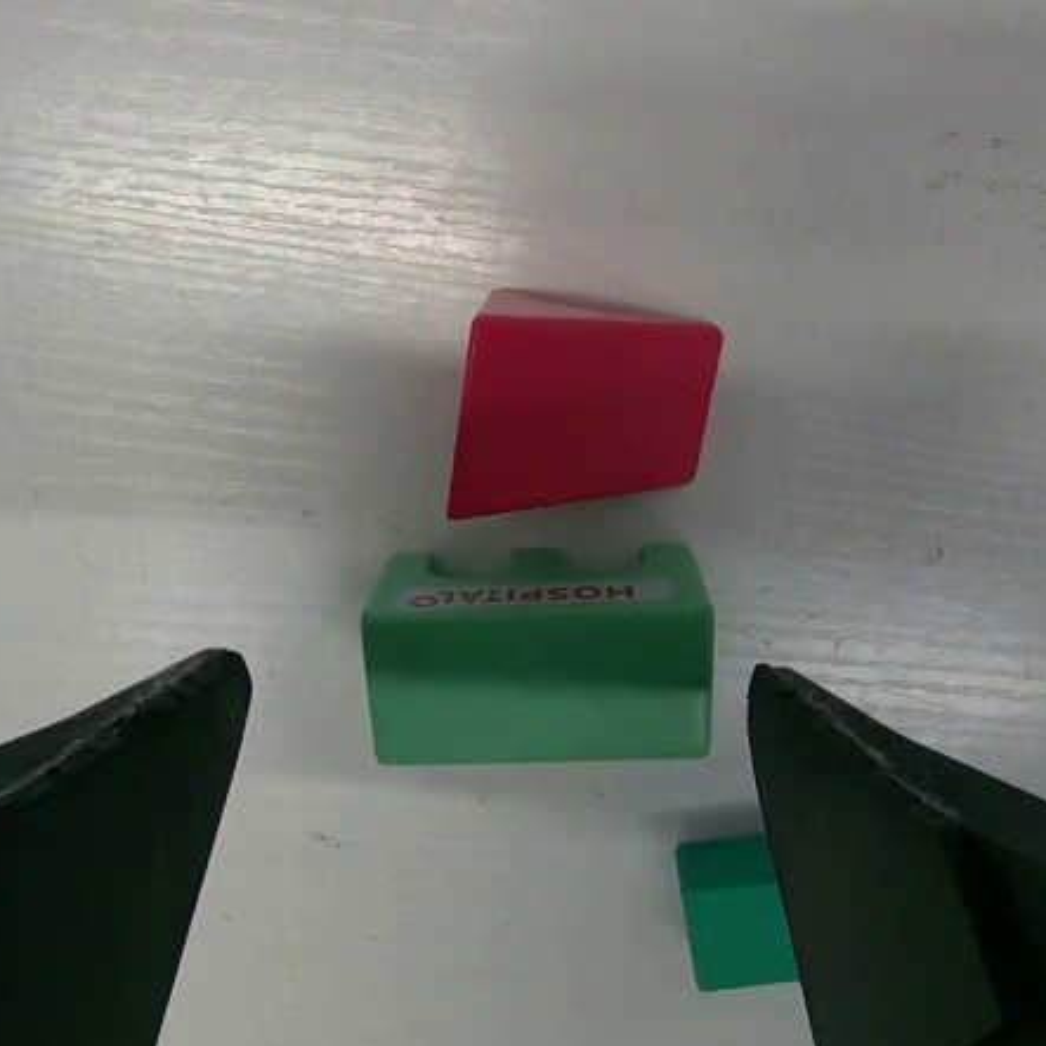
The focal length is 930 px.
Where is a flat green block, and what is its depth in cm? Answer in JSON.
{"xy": [735, 914], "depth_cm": 19.1}
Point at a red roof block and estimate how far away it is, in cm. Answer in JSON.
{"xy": [584, 402], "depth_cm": 14.5}
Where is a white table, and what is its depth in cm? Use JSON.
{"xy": [128, 284], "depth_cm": 16.4}
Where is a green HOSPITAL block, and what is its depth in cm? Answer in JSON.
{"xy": [534, 655], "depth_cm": 15.5}
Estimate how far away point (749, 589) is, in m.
0.181
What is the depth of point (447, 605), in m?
0.156
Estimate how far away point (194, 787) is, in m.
0.131
